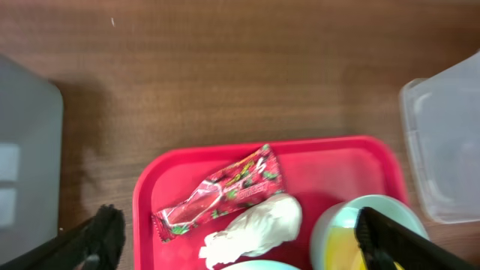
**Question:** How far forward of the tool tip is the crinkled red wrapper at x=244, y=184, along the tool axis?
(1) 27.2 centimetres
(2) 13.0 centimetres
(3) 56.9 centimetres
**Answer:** 2

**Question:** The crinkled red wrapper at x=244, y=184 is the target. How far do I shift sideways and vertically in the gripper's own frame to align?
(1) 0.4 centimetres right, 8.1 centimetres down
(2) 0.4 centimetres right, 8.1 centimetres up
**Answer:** 1

